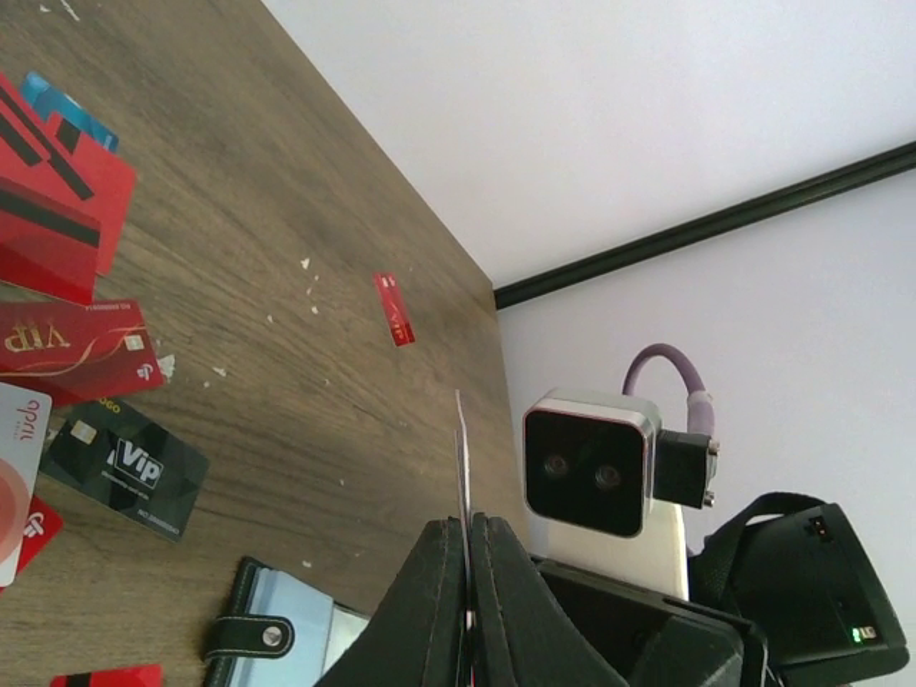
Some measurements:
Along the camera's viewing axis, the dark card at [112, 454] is 29.0 cm out.
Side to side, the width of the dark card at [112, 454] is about 5.0 cm.
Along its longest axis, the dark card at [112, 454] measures 8.1 cm.
